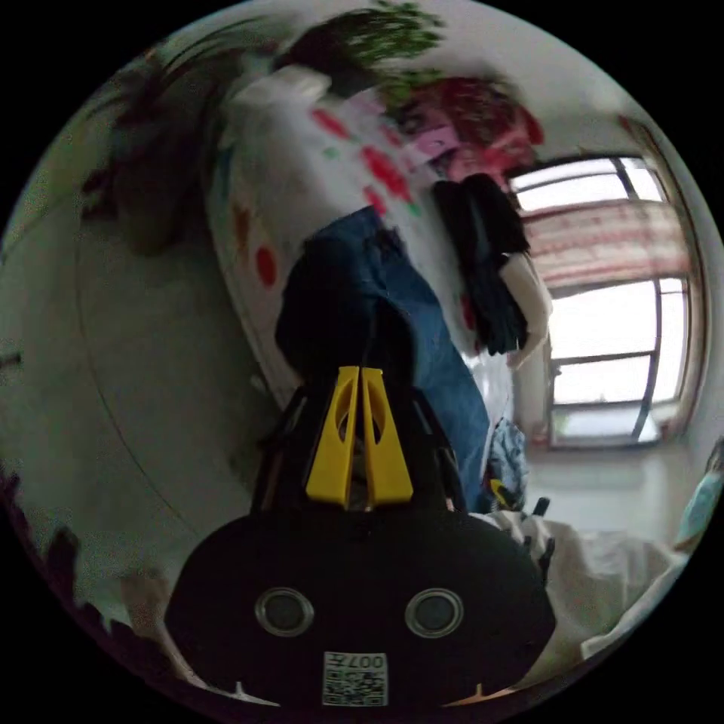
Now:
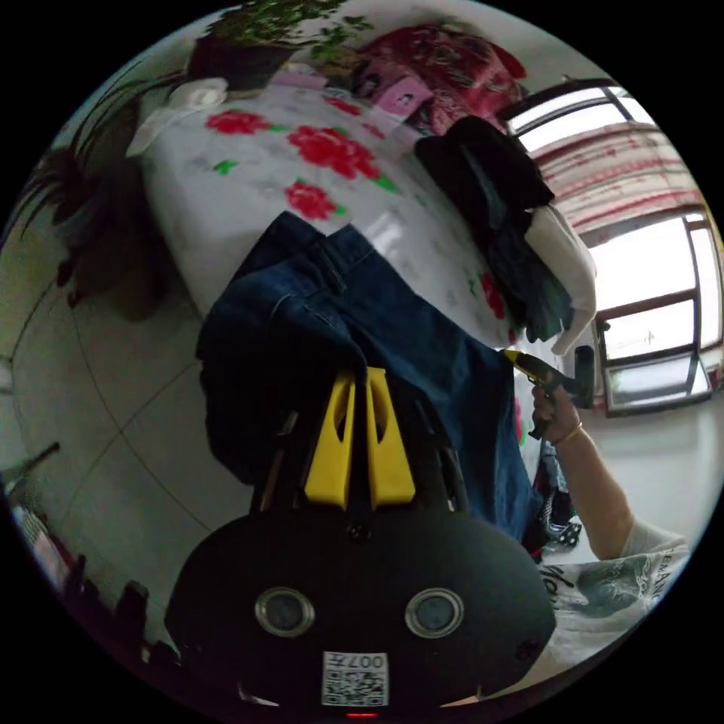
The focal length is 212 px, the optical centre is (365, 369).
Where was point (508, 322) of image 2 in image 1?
[476, 335]
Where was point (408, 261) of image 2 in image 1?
[420, 263]
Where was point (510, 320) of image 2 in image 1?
[477, 334]
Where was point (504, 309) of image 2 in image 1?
[474, 324]
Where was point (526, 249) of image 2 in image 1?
[498, 281]
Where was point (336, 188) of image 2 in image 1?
[388, 200]
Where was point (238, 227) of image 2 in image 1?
[340, 196]
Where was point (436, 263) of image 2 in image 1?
[435, 272]
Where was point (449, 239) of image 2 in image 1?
[445, 260]
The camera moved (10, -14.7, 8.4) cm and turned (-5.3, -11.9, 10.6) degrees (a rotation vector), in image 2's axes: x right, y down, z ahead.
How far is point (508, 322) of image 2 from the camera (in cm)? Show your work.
In image 1: (476, 335)
Lens distortion: too large to triangulate
Depth by eye ≈ 57.5 cm
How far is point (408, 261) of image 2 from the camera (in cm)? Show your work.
In image 1: (420, 263)
Lens distortion: too large to triangulate
Depth by eye ≈ 32.8 cm
